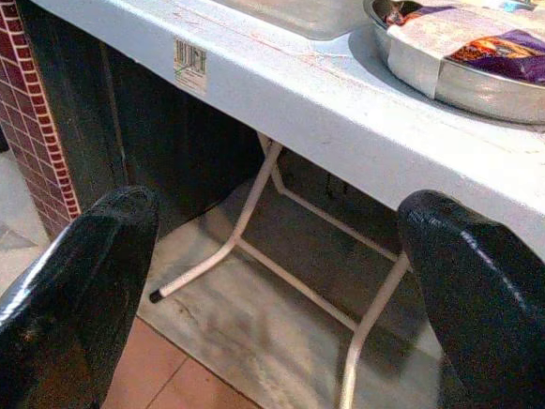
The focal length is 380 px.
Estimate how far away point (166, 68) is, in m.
0.302
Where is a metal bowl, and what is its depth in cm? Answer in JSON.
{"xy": [480, 92], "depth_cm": 21.6}
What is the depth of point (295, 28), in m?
0.308
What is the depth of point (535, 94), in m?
0.208
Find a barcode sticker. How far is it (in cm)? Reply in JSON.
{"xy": [190, 57], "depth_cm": 27.5}
